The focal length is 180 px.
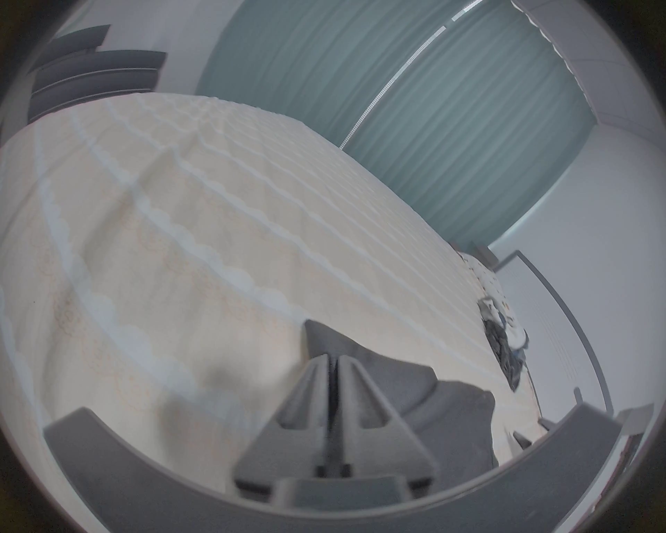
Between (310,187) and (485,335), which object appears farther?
(485,335)

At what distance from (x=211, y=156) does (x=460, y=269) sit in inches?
42.15

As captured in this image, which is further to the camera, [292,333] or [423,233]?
[423,233]

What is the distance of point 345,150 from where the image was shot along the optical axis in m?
1.32

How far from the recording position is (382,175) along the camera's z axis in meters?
1.38

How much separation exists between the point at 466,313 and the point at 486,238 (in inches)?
64.01

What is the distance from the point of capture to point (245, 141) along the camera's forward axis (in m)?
0.28

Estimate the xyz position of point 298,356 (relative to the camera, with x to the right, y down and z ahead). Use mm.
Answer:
(-23, 61, 112)

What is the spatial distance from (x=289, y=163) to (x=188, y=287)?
1.028ft

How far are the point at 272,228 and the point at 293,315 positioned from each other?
9.4 cm

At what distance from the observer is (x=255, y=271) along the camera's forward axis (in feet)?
0.44

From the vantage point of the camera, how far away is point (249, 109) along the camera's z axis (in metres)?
0.50

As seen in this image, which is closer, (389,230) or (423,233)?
(389,230)

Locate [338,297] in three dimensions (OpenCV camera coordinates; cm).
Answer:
(0.6, 3.0, 17.3)

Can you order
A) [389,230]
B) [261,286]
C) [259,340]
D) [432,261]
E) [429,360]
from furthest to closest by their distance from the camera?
[432,261] > [389,230] > [429,360] > [261,286] > [259,340]

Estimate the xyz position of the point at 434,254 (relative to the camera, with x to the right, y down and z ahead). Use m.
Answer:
(0.387, -0.046, 0.626)

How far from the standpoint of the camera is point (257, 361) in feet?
0.31

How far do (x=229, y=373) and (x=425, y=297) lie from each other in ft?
1.04

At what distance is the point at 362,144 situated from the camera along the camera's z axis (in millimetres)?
1265

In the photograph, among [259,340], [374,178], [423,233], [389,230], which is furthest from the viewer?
[374,178]

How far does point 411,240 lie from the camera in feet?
1.68

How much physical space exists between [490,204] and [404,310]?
1.82 m

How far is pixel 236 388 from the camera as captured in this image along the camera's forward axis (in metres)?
0.08
